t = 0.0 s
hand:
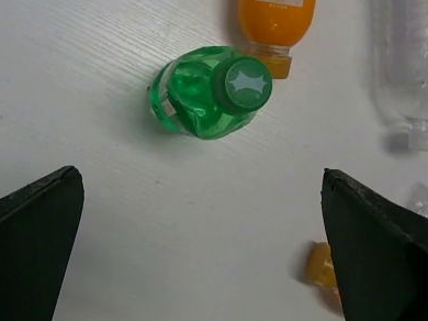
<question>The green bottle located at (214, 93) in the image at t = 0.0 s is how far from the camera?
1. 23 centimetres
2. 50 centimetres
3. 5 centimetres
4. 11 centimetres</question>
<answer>1. 23 centimetres</answer>
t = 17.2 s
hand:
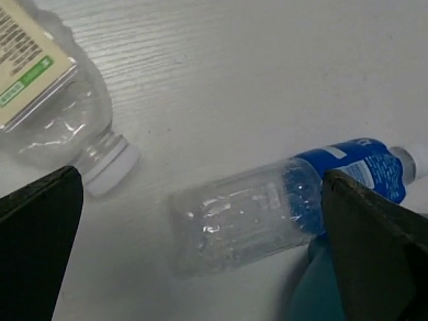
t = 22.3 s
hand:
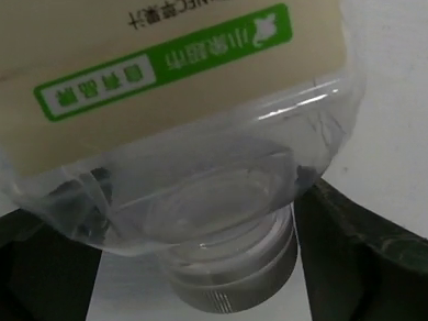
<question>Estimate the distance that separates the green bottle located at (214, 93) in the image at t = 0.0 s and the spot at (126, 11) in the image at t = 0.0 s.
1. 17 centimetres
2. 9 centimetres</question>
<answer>1. 17 centimetres</answer>
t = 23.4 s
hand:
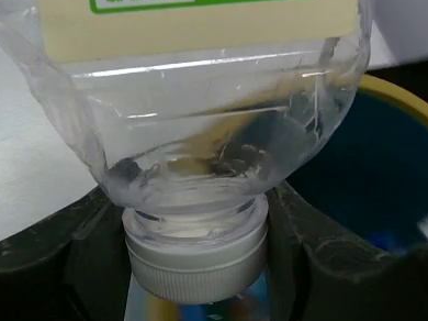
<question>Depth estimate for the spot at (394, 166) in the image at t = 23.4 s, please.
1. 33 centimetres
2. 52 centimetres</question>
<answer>1. 33 centimetres</answer>
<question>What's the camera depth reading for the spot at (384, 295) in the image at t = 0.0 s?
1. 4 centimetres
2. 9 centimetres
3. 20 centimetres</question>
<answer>2. 9 centimetres</answer>
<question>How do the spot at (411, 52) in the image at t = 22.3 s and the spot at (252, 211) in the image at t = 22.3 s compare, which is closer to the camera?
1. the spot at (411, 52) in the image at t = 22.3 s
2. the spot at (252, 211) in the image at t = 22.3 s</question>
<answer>2. the spot at (252, 211) in the image at t = 22.3 s</answer>
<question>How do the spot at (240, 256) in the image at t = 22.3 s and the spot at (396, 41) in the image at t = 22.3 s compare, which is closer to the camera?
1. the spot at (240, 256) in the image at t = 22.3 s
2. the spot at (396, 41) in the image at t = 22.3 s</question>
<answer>1. the spot at (240, 256) in the image at t = 22.3 s</answer>
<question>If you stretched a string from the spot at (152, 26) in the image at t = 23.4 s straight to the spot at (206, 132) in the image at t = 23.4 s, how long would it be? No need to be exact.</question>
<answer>3 centimetres.</answer>
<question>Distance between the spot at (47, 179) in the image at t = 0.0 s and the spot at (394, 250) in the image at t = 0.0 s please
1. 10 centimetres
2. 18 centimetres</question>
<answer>1. 10 centimetres</answer>
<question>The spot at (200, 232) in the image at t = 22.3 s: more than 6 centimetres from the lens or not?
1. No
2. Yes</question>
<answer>2. Yes</answer>
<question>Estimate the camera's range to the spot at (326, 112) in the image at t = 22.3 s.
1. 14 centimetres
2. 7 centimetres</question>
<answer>2. 7 centimetres</answer>
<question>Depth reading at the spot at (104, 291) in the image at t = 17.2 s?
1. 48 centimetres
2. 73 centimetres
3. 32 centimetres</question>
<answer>3. 32 centimetres</answer>
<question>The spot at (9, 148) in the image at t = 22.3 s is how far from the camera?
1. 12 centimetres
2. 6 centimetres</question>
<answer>2. 6 centimetres</answer>
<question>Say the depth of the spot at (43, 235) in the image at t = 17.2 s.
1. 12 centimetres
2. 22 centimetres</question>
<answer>1. 12 centimetres</answer>
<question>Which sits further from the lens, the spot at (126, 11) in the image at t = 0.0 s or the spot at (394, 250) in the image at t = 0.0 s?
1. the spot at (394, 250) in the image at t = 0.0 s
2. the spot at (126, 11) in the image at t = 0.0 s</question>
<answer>2. the spot at (126, 11) in the image at t = 0.0 s</answer>
